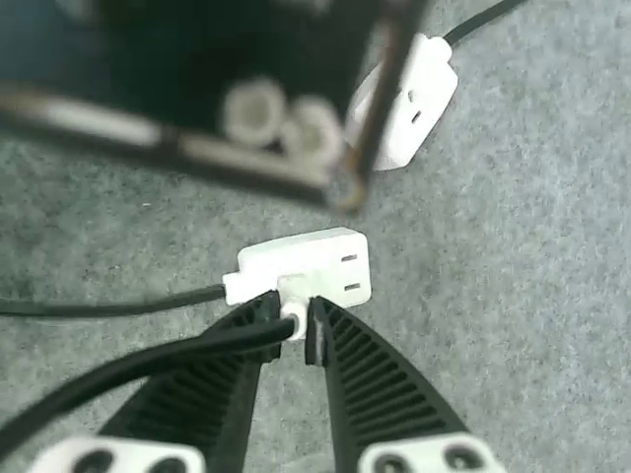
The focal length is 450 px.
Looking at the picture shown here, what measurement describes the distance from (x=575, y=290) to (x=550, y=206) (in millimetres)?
56

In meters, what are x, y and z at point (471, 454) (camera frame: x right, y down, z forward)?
(0.027, 0.037, 0.075)

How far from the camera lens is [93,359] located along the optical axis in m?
0.182

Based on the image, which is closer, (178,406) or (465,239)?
(178,406)

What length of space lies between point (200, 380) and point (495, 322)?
203 mm

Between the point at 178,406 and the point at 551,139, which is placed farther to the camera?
the point at 551,139

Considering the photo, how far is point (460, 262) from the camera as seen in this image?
23.9 centimetres

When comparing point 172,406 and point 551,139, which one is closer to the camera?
point 172,406

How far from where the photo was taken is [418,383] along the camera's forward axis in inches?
3.68

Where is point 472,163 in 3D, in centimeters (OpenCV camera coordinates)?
(8.5, -3.6, 23.5)

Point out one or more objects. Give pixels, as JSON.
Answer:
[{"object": "socket", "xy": [320, 268]}, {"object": "plug", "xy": [292, 320]}]

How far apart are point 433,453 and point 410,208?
0.160 m

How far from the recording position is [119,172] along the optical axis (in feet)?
0.597

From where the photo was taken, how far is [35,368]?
0.174 m

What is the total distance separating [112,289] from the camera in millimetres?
184

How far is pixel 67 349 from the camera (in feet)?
0.585

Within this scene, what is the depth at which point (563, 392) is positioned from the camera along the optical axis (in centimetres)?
27.8

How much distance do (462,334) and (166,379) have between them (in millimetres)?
191
